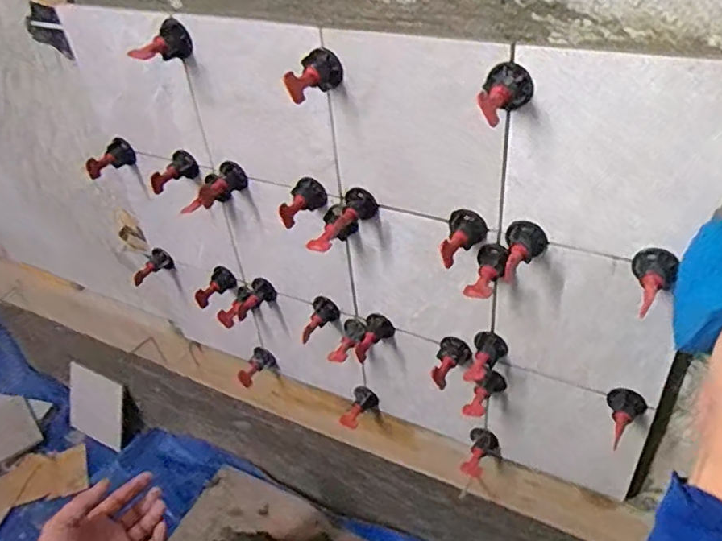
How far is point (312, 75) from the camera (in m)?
0.423
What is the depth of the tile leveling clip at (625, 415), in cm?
49.4
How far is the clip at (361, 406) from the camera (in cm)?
69.0
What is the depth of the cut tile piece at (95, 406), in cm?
116.9
